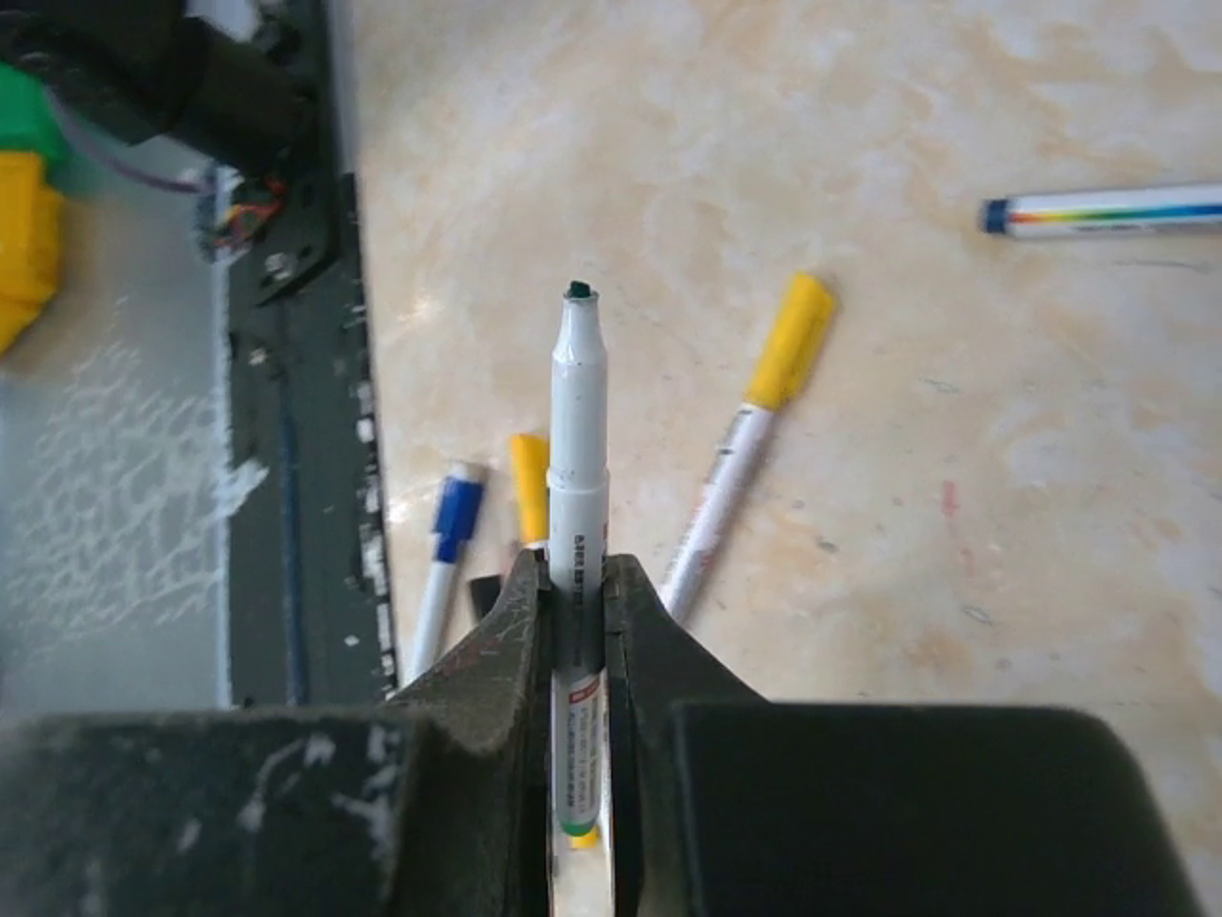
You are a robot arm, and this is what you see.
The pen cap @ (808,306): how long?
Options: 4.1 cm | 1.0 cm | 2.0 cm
4.1 cm
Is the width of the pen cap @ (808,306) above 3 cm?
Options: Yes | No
No
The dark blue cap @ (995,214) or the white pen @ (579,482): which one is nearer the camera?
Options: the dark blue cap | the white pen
the white pen
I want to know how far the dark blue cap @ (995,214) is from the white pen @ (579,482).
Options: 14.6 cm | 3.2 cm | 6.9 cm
14.6 cm
